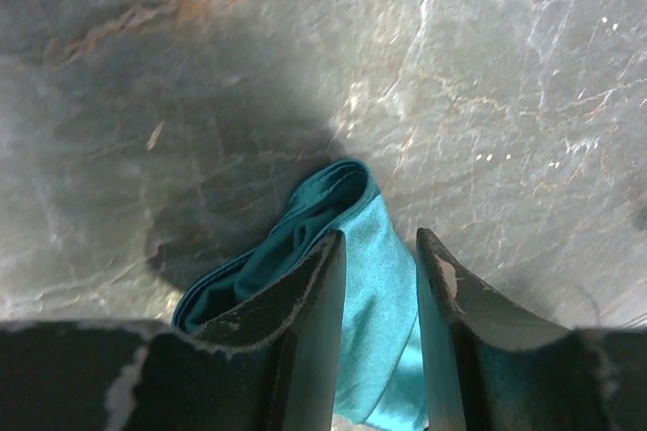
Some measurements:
Q1. gripper has to go left to reach the cloth located at (336,201)? Return a boolean.
A1. true

Q2. Give the along-axis distance from the fingertip plane to the cloth located at (336,201). I need it in cm. Reply in plain English.
A2. About 1.1 cm.

